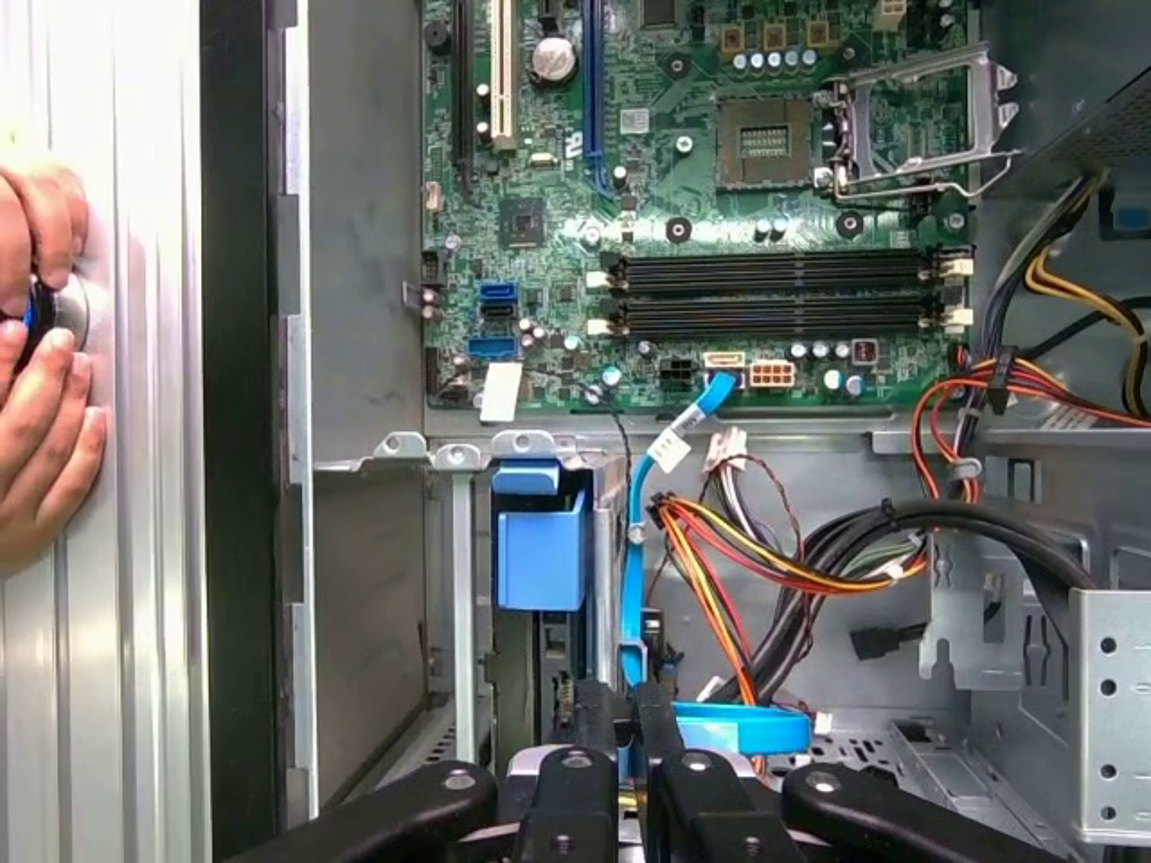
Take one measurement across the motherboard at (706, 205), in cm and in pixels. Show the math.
Actual size ≈ 24.5 cm
Endpoints: (423, 205), (970, 205)
Apparent size = 970 - 423 = 547 px
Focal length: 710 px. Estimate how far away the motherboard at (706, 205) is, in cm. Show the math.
Distance = focal length * actual size / apparent size = 710 * 24.5 / 547 = 31.8 cm
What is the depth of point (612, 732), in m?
0.134
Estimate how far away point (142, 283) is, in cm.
38.0
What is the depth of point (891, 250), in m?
0.307
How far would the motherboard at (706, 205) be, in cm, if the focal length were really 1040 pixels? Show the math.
Distance = focal length * actual size / apparent size = 1040 * 24.5 / 547 = 46.6 cm
